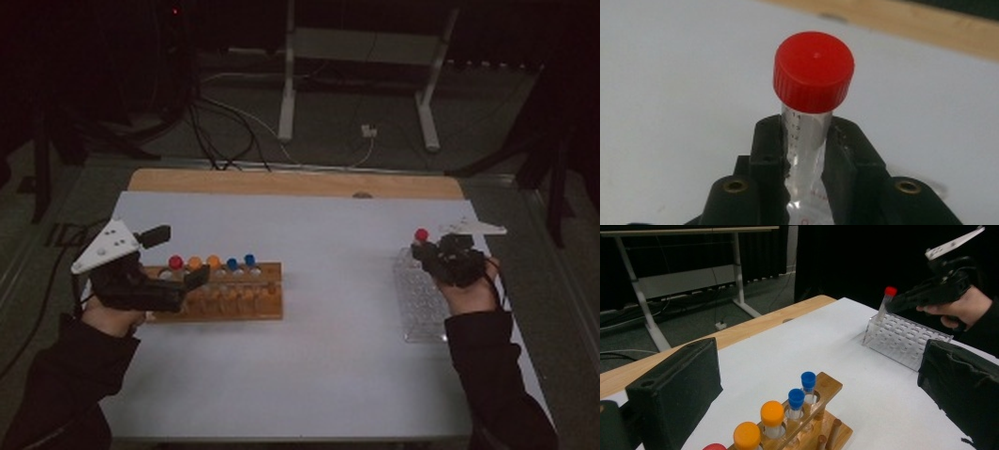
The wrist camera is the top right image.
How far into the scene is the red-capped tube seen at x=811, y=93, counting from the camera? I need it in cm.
6.1 centimeters
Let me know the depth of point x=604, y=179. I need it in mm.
196 millimeters
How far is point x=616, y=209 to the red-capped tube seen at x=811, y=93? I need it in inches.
7.4 inches
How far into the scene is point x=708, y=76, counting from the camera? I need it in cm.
26.1 centimeters
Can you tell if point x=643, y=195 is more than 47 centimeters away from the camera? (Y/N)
N
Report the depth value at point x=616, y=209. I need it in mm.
183 millimeters
